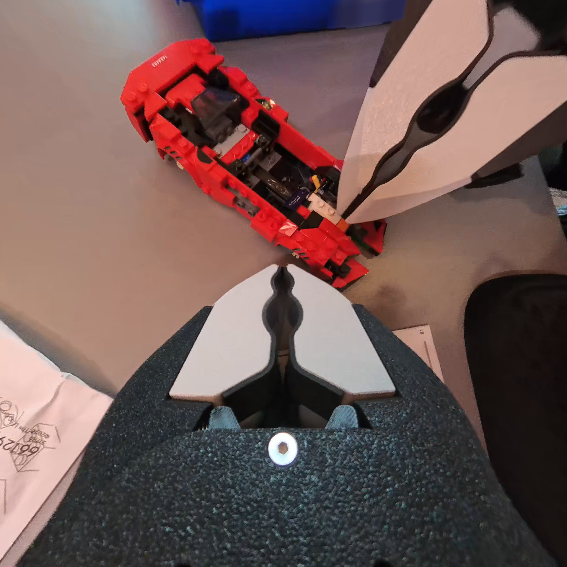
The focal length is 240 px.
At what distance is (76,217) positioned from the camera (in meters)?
0.136

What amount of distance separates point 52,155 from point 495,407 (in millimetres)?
308

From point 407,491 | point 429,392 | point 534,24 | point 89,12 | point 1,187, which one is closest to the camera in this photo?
point 407,491

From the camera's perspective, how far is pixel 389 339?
8.0 centimetres

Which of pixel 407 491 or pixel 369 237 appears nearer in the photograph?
pixel 407 491

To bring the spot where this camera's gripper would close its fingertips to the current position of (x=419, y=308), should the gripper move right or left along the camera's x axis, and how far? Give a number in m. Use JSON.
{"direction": "right", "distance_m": 0.093}

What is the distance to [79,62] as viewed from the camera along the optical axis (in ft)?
0.514

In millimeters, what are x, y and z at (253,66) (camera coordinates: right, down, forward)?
(-23, -166, 182)

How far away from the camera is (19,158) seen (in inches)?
5.41

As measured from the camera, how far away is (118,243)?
0.138 meters

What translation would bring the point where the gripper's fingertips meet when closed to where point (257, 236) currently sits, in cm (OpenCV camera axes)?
(-1.7, -2.2, 0.9)

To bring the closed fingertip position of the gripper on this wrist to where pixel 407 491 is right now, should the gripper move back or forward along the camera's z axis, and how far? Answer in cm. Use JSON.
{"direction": "back", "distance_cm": 10.1}

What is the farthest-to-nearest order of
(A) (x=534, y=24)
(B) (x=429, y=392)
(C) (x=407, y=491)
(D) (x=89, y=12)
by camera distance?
(D) (x=89, y=12)
(A) (x=534, y=24)
(B) (x=429, y=392)
(C) (x=407, y=491)

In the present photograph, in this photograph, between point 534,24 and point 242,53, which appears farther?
point 242,53

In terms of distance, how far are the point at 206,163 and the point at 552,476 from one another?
0.847ft

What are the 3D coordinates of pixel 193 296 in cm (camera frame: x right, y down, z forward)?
(-5.3, 0.7, 13.9)

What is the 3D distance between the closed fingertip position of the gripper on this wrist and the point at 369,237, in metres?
0.058

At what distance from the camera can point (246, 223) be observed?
0.506ft

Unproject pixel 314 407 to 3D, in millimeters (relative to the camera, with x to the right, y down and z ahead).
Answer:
(9, 38, 73)

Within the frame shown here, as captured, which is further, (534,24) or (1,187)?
(1,187)

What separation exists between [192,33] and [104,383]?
246 millimetres

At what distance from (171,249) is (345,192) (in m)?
0.105

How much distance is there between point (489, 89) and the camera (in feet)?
0.296

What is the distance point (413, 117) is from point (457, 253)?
118mm

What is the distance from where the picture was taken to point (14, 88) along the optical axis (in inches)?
5.72

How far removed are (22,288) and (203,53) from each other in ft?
0.533

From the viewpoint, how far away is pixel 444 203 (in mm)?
187
